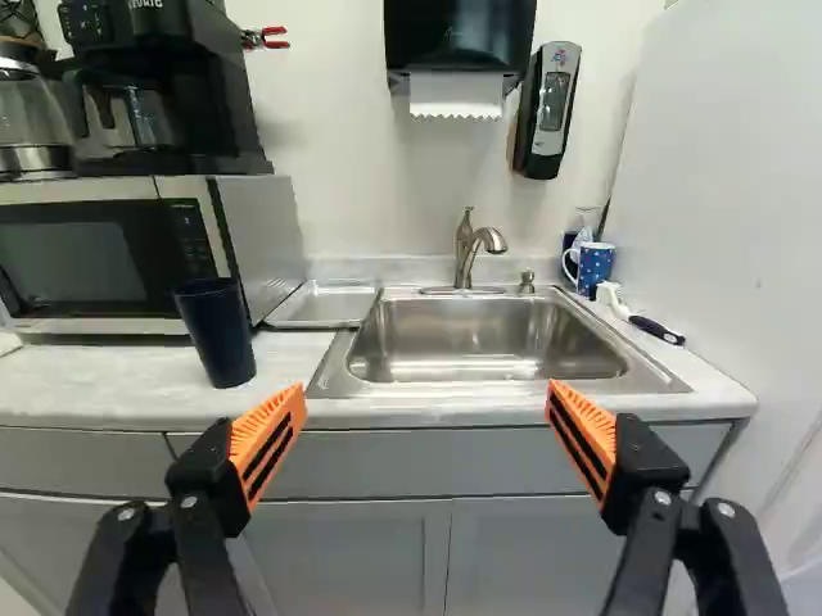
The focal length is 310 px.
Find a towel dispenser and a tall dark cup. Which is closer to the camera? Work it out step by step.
Towel dispenser: pixel (459, 58), depth ≈ 60.3 cm
Tall dark cup: pixel (216, 331), depth ≈ 47.4 cm
Comparison: 47.4 < 60.3
Closer to the camera: tall dark cup
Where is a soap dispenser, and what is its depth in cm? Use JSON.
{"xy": [549, 112], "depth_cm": 74.8}
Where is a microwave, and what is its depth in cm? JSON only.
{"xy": [109, 254], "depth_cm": 55.2}
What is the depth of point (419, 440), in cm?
48.7
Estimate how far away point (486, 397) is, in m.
0.491
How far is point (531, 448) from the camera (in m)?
0.497
